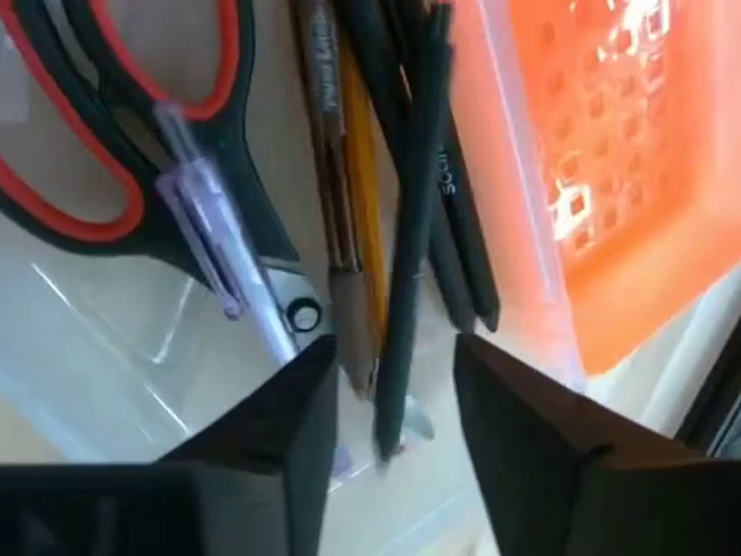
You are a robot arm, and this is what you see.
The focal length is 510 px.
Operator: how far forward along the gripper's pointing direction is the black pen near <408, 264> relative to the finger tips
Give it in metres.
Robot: Roughly 0.038 m ahead of the tips.
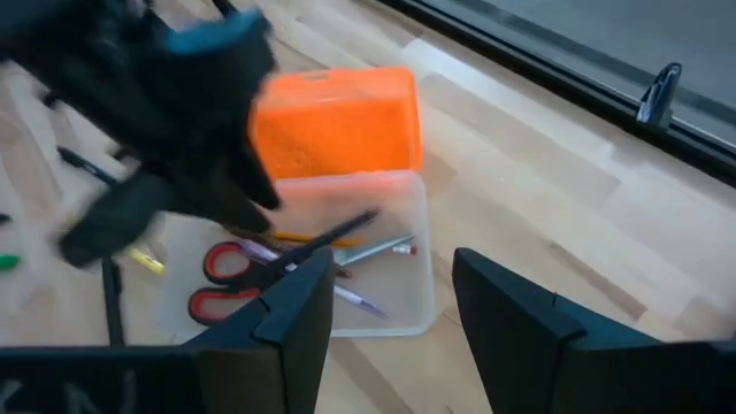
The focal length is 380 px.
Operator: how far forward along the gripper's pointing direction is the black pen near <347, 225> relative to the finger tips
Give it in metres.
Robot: Roughly 0.214 m ahead of the tips.
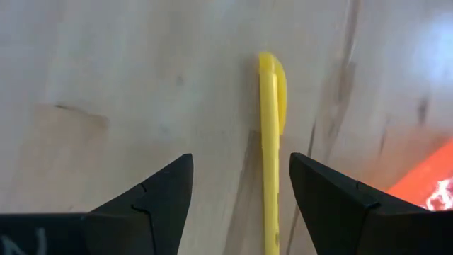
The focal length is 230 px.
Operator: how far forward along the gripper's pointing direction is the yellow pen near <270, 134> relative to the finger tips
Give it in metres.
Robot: Roughly 0.038 m ahead of the tips.
